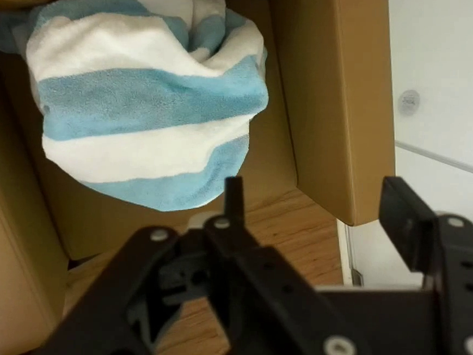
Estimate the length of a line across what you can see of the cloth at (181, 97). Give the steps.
Physical size ≈ 33.3 cm
Opposite edges: (38, 107), (268, 92)
Apparent size = √((268 - 38)² + (107 - 92)²) = 230 px
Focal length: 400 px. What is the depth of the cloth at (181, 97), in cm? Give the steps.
Distance from the camera = focal length × physical size / apparent size = 400 × 33.3 / 230 = 57.9 cm
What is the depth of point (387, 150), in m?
0.763
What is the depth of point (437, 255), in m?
0.101
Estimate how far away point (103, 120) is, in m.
0.548
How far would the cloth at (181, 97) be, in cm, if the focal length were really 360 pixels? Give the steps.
Distance from the camera = focal length × physical size / apparent size = 360 × 33.3 / 230 = 52.1 cm
